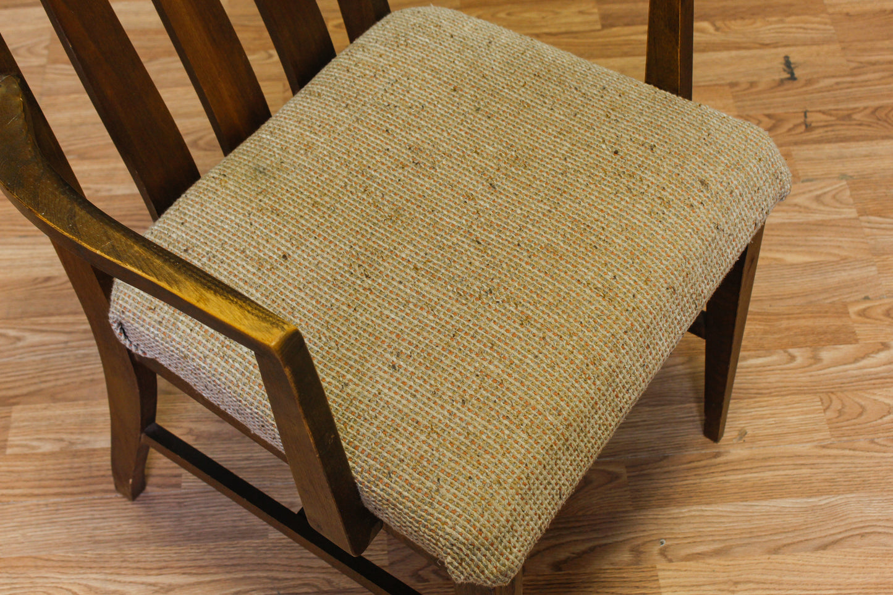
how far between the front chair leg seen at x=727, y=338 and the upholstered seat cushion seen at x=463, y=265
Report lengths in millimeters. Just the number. 402
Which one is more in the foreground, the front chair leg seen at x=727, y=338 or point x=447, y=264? point x=447, y=264
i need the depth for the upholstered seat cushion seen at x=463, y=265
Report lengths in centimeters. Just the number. 123.7
